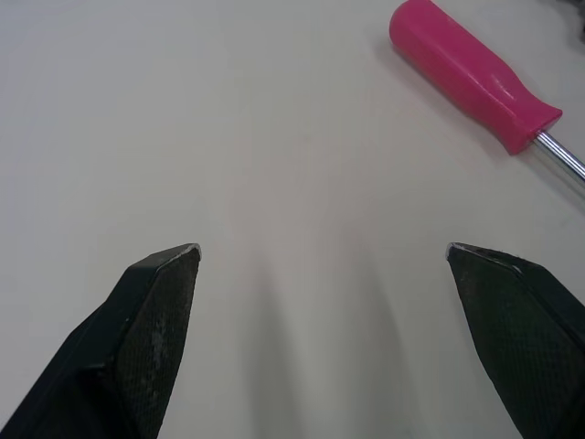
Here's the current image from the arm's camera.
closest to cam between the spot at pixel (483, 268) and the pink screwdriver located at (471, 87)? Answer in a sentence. When the spot at pixel (483, 268) and the pink screwdriver located at (471, 87) are compared by distance to the camera, the closer is the spot at pixel (483, 268).
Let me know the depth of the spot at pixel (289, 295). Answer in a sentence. Judging by eye, the spot at pixel (289, 295) is 5.4 inches from the camera.
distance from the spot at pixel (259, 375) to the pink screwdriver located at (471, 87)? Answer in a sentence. Taking depth into account, the spot at pixel (259, 375) and the pink screwdriver located at (471, 87) are 5.7 inches apart.
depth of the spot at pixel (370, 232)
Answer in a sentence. Measured from the camera, the spot at pixel (370, 232) is 5.6 inches away.
